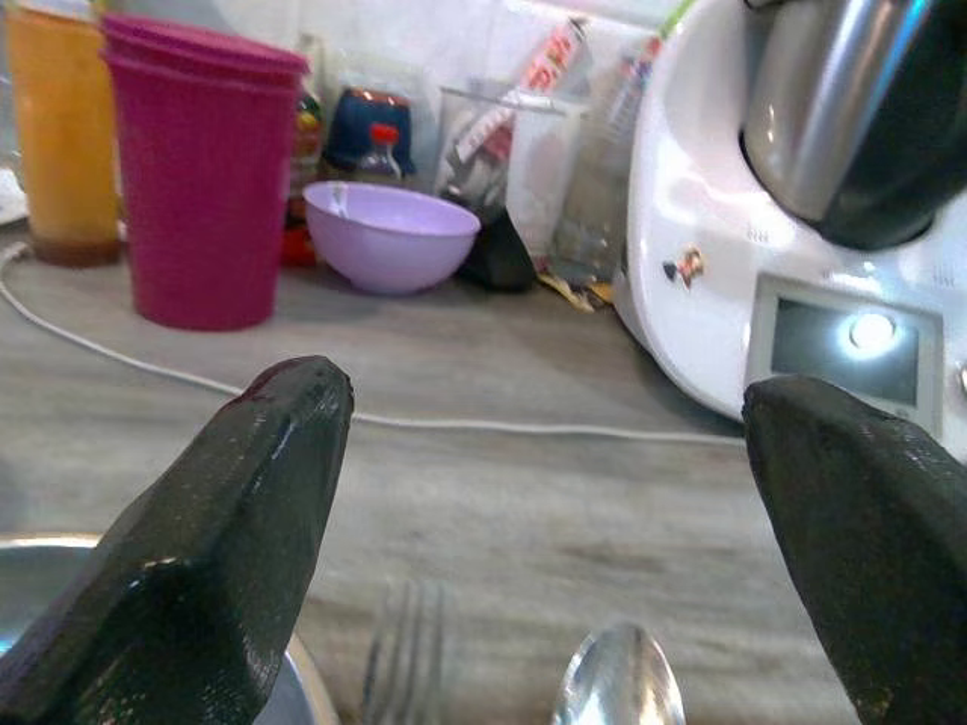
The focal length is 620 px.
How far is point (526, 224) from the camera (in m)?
0.59
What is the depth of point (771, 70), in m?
0.43
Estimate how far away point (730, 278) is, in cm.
40.2
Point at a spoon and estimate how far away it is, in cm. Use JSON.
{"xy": [620, 681], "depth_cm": 18.8}
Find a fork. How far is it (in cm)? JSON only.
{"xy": [401, 665], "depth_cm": 19.3}
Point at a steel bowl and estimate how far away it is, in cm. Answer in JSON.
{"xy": [30, 567], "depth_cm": 17.1}
